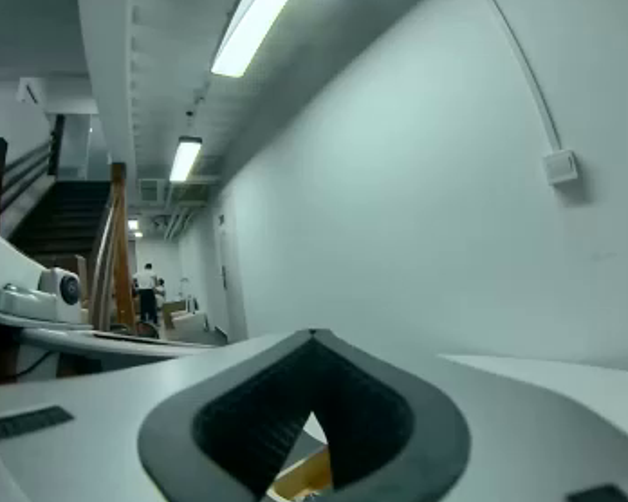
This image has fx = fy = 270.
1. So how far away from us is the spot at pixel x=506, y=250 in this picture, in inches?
Maybe 32.5 in.
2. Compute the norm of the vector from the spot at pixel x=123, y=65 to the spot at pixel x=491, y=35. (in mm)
Around 1860 mm, point to point.
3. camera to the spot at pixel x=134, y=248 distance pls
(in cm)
Estimated at 521.1 cm.
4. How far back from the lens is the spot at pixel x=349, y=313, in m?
Around 1.603 m.
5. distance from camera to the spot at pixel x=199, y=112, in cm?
220.6 cm.
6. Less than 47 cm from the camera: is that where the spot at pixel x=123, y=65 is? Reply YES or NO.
NO.
